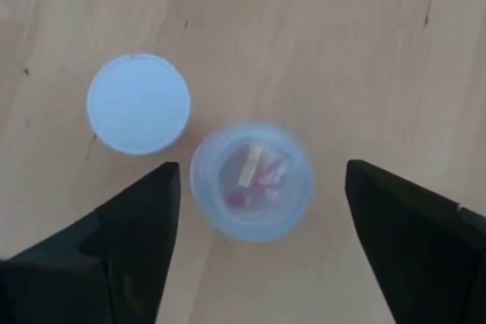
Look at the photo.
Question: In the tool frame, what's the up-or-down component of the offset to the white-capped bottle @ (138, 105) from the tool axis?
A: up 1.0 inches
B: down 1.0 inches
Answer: A

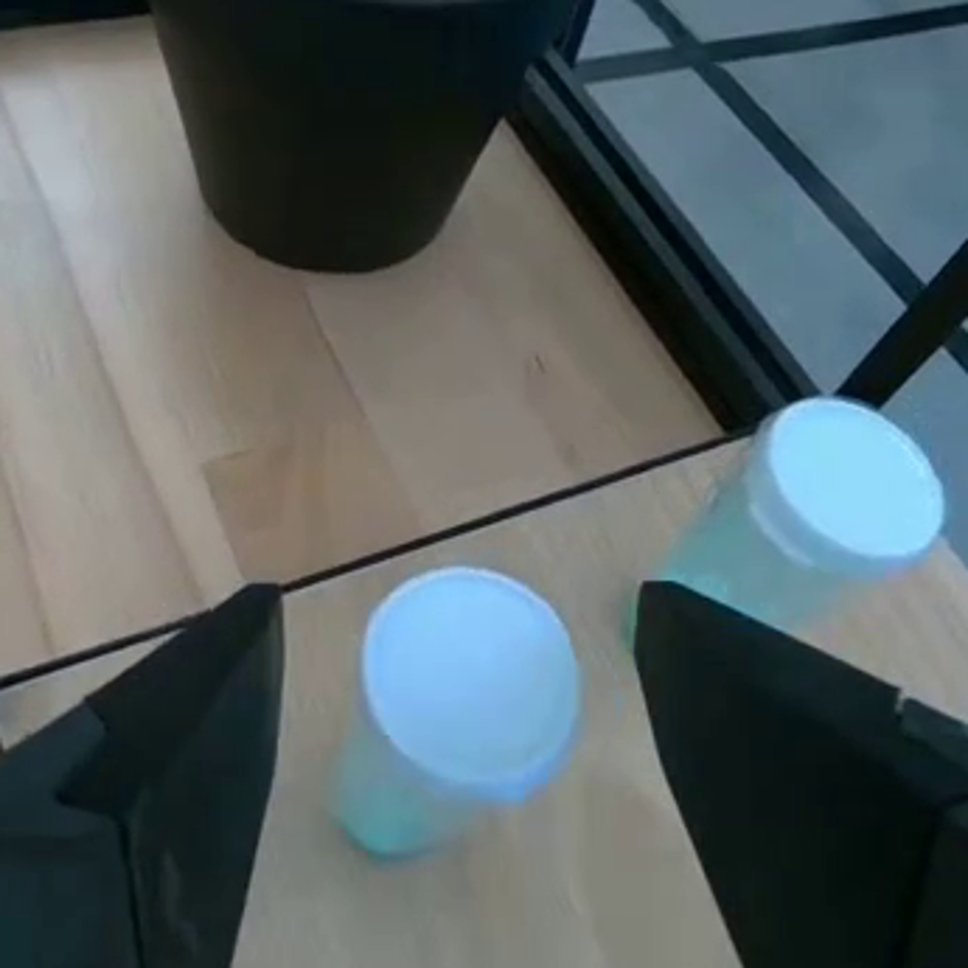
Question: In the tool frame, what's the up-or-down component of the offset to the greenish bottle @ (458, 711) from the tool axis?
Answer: down 0.3 inches

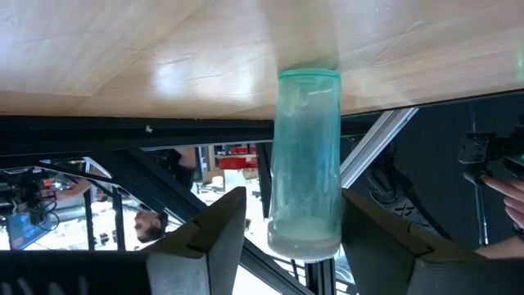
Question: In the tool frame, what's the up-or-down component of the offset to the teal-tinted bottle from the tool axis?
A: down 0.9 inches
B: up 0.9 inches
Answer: B

